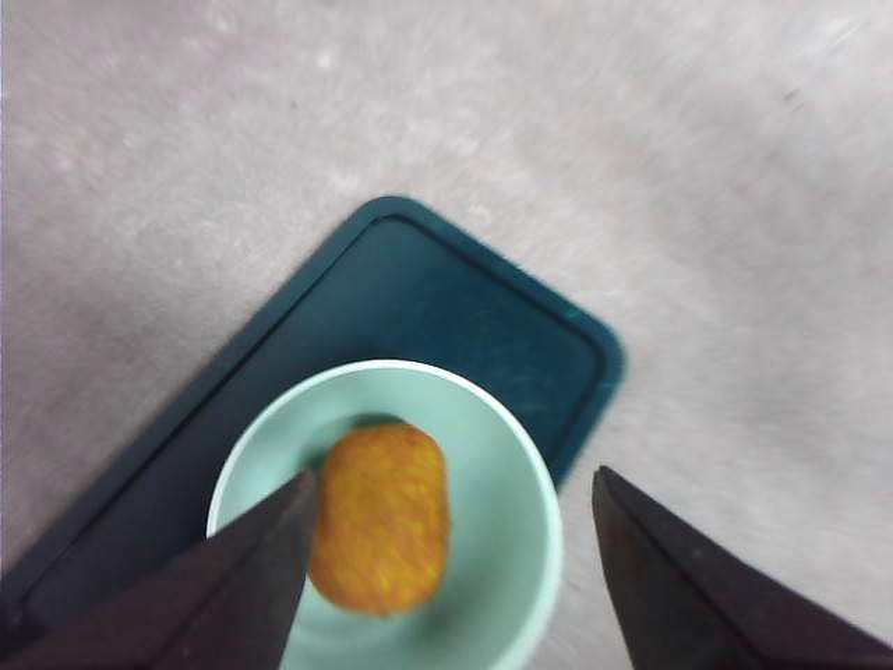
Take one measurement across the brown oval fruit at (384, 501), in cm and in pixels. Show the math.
True size ≈ 7.2 cm
Opposite edges: (372, 615), (394, 420)
Size in the image = sqrt((394 - 372)^2 + (615 - 420)^2) = 196 px
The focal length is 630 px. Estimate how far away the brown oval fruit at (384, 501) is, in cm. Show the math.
Distance from the camera = focal length * true size / size in the image = 630 * 7.2 / 196 = 23.1 cm
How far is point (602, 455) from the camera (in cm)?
30.5
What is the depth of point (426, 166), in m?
0.36
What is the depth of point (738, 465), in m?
0.31
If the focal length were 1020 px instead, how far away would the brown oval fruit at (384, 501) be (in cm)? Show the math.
Distance from the camera = focal length * true size / size in the image = 1020 * 7.2 / 196 = 37.5 cm
